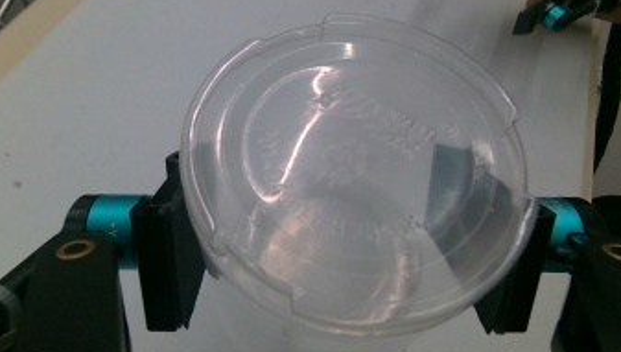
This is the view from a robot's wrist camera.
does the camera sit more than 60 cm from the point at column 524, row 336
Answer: no
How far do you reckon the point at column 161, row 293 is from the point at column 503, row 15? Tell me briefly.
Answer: Best guess: 45.8 cm.
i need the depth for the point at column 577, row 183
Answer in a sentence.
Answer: It's roughly 33.4 cm from the lens.
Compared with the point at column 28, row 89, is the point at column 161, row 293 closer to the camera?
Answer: yes
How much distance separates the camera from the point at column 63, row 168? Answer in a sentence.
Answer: The point at column 63, row 168 sits about 31.2 cm away.
